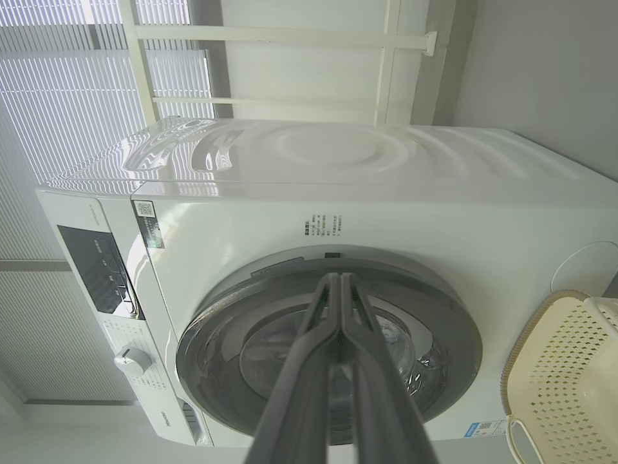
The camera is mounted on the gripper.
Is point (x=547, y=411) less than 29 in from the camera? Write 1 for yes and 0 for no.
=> 1
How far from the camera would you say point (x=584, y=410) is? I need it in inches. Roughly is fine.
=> Roughly 19 in.
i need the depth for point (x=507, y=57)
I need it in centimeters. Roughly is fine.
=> Roughly 79 cm.
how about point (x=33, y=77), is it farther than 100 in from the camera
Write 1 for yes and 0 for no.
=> 0
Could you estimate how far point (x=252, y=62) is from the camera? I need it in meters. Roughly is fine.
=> Roughly 1.21 m.
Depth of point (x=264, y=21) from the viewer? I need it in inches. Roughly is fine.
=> Roughly 45 in.
